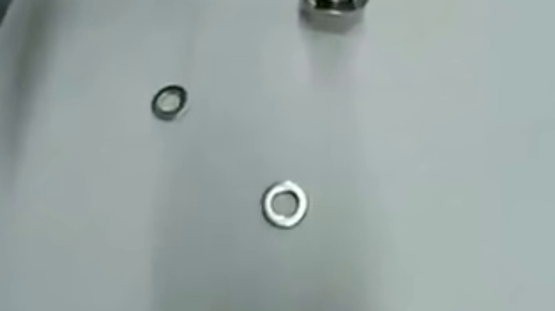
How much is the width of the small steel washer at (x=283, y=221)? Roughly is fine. It's about 2 centimetres across.
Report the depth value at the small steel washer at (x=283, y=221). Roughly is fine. I'd estimate 15 centimetres.
